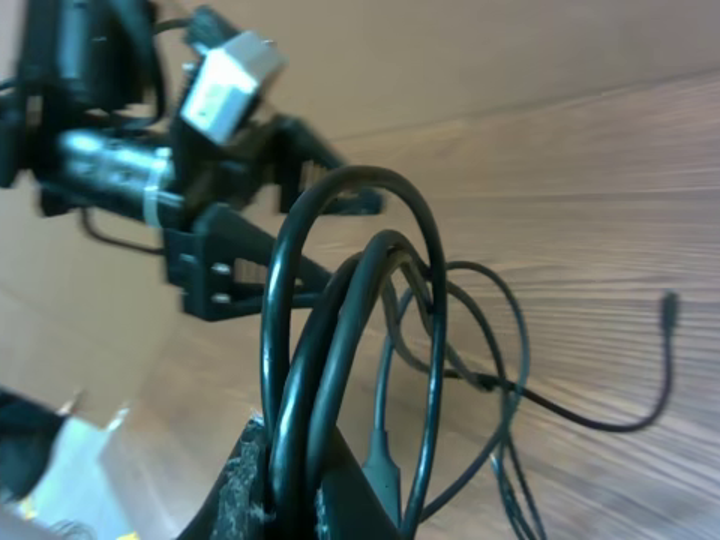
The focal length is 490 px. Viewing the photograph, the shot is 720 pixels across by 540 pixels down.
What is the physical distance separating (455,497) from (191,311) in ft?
1.059

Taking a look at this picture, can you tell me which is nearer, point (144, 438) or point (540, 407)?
point (540, 407)

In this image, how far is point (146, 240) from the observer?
3.107 ft

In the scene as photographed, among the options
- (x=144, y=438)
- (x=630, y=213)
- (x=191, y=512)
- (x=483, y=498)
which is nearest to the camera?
(x=483, y=498)

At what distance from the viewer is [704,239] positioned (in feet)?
1.487

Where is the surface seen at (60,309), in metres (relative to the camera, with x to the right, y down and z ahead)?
(-0.569, 0.076, 0.869)

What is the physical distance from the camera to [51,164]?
262 millimetres

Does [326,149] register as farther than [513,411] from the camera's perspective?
No

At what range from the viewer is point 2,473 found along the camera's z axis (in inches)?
110.24

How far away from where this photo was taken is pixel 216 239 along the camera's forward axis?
226 millimetres

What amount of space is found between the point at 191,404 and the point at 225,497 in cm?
81.1

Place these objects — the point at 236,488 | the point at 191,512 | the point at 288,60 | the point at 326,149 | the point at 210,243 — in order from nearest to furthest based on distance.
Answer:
the point at 236,488, the point at 210,243, the point at 326,149, the point at 191,512, the point at 288,60

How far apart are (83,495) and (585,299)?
8.420ft

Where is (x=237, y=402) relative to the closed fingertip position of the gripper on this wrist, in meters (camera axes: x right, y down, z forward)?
(-0.177, 0.168, 0.634)

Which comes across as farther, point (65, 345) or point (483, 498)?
point (65, 345)

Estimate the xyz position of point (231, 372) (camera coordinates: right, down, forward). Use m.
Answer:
(-0.211, 0.168, 0.782)

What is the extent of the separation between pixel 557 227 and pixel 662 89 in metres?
0.198

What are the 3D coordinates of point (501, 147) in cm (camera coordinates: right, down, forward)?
(19.1, -16.7, 68.8)

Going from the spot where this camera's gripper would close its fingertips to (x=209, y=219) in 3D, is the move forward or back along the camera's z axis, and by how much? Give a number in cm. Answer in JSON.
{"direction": "forward", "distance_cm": 13.0}

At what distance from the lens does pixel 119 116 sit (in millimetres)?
274

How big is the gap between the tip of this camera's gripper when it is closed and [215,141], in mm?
183

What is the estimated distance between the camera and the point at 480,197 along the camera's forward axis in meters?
0.658

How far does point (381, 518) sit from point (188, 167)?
0.711ft

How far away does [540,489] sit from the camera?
16.30 inches

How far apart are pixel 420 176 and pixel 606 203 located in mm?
296

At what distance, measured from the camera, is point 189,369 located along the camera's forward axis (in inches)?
34.32

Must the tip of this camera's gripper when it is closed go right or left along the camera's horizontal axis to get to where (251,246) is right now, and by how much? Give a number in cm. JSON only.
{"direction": "left", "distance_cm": 4.3}
